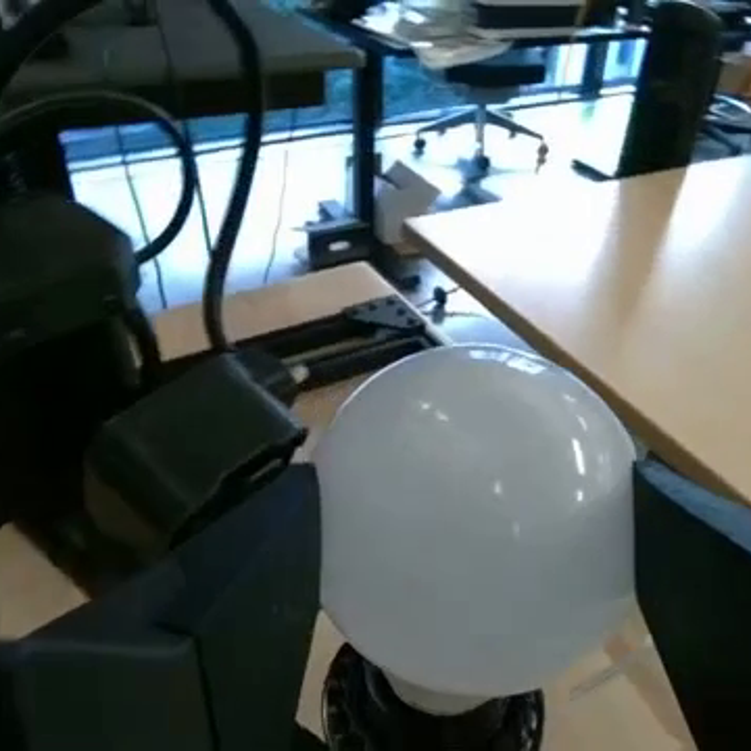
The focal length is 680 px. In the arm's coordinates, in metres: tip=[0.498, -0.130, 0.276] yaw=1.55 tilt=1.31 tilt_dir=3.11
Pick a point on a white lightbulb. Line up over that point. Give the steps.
White lightbulb: pixel (478, 512)
Spot straight below the gripper: (480, 491)
Error right in the image ≈ -0.002 m
Error up in the image ≈ -0.011 m
Image right, in the arm's axes = (cos(yaw), sin(yaw)) = (cos(1.55), sin(1.55)) = (0.021, 1.000)
Image up, in the arm's axes = (-sin(yaw), cos(yaw)) = (-1.000, 0.021)
Move = error right * image right + error up * image up = -0.002 * (0.021, 1.000) + (-0.011) * (-1.000, 0.021) = (0.011, -0.002) m
Goal = tip + move = (0.498, -0.130) + (0.011, -0.002) = (0.509, -0.132) m
Distance to move = sqrt(0.011^2 + (-0.002)^2) = 0.011 m
Lined up to begin with (within 0.02 m)? 0.011 < 0.02, so yes
